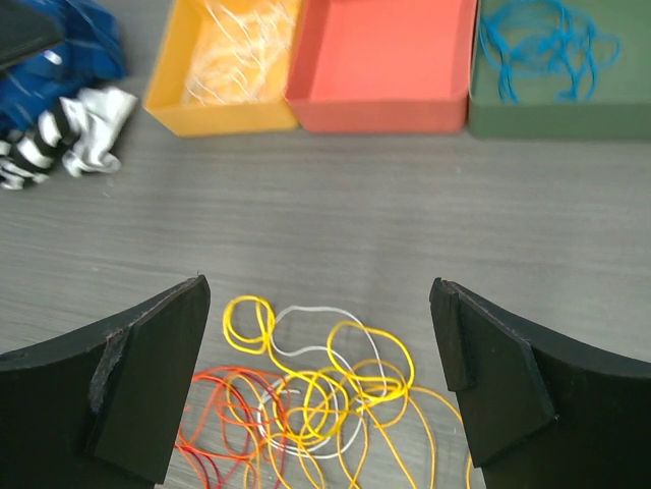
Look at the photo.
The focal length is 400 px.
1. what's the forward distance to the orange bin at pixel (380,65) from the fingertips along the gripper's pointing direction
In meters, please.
0.366m
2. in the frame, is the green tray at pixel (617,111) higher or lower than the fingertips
Higher
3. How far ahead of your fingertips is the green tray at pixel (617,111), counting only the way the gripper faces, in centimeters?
20.6cm
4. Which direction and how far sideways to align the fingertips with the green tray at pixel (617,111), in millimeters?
Right 238mm
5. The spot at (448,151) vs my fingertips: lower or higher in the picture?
Higher
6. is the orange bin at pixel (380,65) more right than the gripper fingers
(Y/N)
Y
